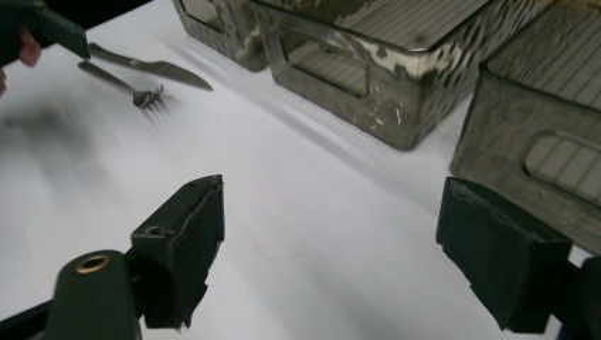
Range to the surface at (328, 111)? Reply in plain English.
Answer: I'd estimate 25.1 cm.
Range to the surface at (150, 286)? Reply in plain English.
Answer: I'd estimate 6.3 cm.
Range to the surface at (20, 303)? Reply in plain English.
Answer: I'd estimate 19.2 cm.
Range to the surface at (40, 214)? Reply in plain English.
Answer: I'd estimate 23.7 cm.
Range to the surface at (304, 21)? Reply in plain English.
Answer: I'd estimate 19.9 cm.
